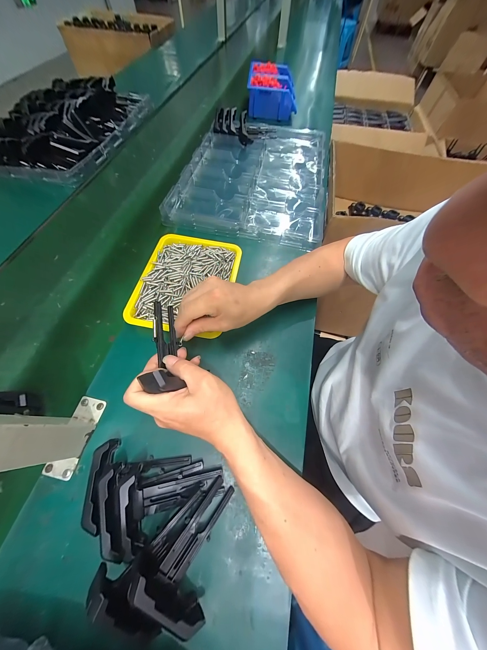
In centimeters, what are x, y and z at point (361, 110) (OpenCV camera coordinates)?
(72.9, -132.1, 127.0)

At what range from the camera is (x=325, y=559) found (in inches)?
7.88

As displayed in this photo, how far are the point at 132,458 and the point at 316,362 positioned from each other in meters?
0.415

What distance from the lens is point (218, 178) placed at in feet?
1.846

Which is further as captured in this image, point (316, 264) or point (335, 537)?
point (316, 264)

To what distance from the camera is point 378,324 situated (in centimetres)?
31.7

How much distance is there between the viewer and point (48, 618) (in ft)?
0.716

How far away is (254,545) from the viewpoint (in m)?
0.255

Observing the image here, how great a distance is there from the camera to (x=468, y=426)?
171 mm

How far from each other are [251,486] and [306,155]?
826 millimetres

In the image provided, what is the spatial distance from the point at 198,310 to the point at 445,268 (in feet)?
0.749

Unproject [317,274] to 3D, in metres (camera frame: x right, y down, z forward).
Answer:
(0.128, -0.087, 0.355)

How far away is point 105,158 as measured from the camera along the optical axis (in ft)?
1.968

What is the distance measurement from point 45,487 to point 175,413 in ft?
0.753

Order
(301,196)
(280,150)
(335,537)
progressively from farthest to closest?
1. (280,150)
2. (301,196)
3. (335,537)

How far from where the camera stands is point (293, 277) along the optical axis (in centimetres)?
33.9

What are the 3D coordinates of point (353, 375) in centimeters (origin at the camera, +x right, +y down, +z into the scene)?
(18.7, 8.6, 35.1)

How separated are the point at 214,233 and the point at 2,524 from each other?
0.555 meters

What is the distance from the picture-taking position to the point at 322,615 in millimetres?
187

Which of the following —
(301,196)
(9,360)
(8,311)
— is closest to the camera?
(9,360)

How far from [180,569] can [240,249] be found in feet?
1.568

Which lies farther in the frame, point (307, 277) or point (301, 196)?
point (301, 196)

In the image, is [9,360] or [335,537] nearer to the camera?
[335,537]
